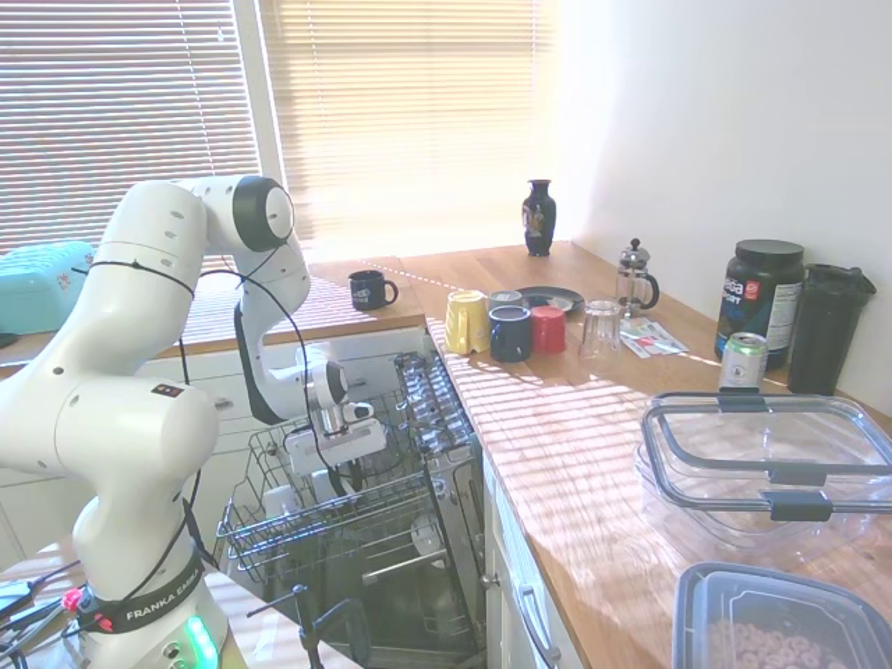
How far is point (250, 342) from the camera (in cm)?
92.8
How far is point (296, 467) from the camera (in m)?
1.096
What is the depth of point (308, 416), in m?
1.109
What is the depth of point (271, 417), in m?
1.002
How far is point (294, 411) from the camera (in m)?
1.012
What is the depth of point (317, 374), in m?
1.007
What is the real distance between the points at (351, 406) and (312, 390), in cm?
14.3
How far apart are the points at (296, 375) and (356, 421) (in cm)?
18.9
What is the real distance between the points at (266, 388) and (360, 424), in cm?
23.4
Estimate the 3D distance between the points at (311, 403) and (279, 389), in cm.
6.3
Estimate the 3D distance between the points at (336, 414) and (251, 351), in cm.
24.1
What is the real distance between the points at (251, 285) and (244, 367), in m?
0.168
